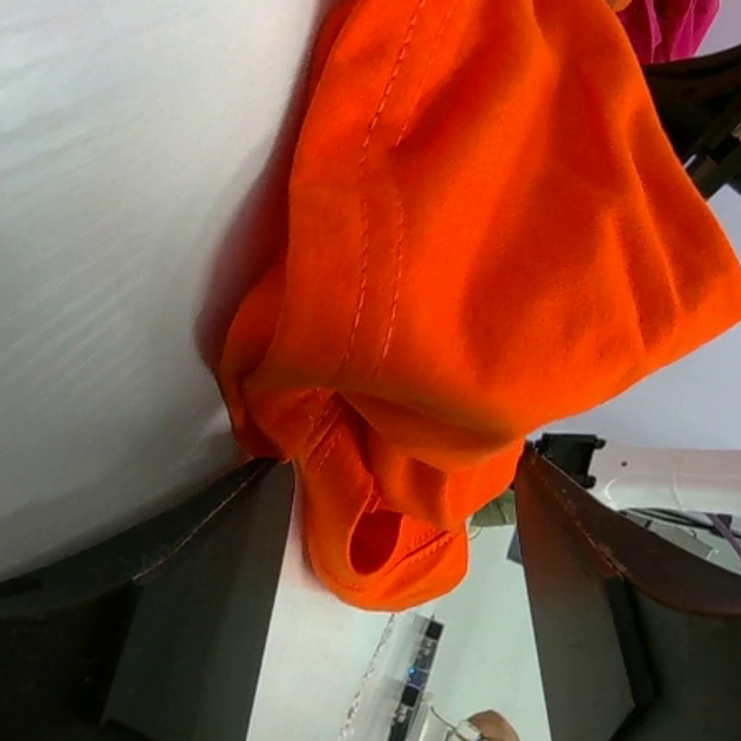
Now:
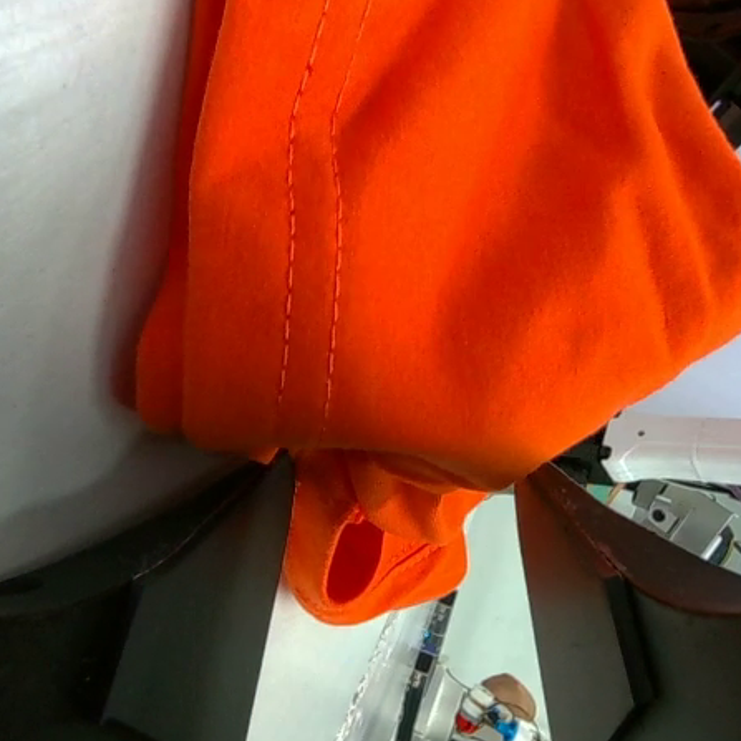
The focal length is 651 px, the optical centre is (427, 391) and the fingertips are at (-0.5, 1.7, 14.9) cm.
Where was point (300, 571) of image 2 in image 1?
[324, 545]
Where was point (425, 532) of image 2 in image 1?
[433, 516]
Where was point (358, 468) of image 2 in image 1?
[377, 446]
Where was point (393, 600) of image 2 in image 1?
[401, 589]
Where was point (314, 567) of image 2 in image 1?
[341, 540]
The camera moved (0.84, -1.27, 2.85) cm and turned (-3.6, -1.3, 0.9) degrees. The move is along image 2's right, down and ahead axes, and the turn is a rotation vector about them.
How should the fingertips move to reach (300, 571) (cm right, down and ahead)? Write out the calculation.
Match in image 1: (324, 545)
Lens distortion: small
Corrected for the turn = (324, 545) rotated by (3.6, 1.3, -0.9) degrees = (342, 503)
Parallax in y = 503 - 571 = -68 px
Pixels from centre = 503 - 391 = 112 px
Depth = (focal length * move down - pixels from centre * move ahead) / parallax = (651 * (-1.27) - 112 * 2.85) / (-68) = (-826.77 - 319.2) / (-68) = -1145.97 / (-68) = 16.9 cm
Right of the camera = (x - centre x) * depth / focal length = (300 - 427) * 16.9 / 651 = -3.3 cm
Down from the camera = (y - centre y) * depth / focal length = (571 - 391) * 16.9 / 651 = 4.7 cm
Offset = (right, down, depth) - fingertips = (-3.3, 4.7, 16.9) - (-0.5, 1.7, 14.9) = (-2.8, 3.0, 2.0) cm
Between the fingers? no
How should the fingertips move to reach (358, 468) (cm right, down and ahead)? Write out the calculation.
Match in image 1: (377, 446)
Lens distortion: small
Corrected for the turn = (377, 446) rotated by (3.6, 1.3, -0.9) degrees = (393, 406)
Parallax in y = 406 - 468 = -62 px
Pixels from centre = 406 - 391 = 15 px
Depth = (focal length * move down - pixels from centre * move ahead) / parallax = (651 * (-1.27) - 15 * 2.85) / (-62) = (-826.77 - 42.75) / (-62) = -869.52 / (-62) = 14.0 cm
Right of the camera = (x - centre x) * depth / focal length = (358 - 427) * 14.0 / 651 = -1.5 cm
Down from the camera = (y - centre y) * depth / focal length = (468 - 391) * 14.0 / 651 = 1.7 cm
Offset = (right, down, depth) - fingertips = (-1.5, 1.7, 14.0) - (-0.5, 1.7, 14.9) = (-1.0, 0.0, -0.9) cm
Between the fingers? yes
